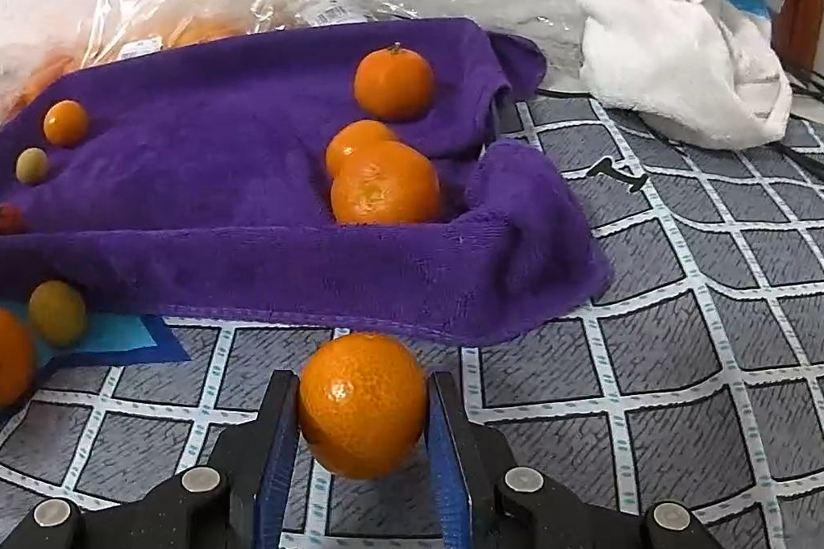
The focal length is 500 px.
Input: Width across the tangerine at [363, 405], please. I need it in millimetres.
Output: 29
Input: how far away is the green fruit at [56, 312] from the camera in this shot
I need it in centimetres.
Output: 17.2
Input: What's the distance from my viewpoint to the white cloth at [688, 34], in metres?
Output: 0.187
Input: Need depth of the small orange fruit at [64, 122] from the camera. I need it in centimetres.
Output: 29.5
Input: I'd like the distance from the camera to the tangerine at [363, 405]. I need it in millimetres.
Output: 102
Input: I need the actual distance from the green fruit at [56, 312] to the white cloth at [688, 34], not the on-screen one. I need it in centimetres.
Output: 31.2
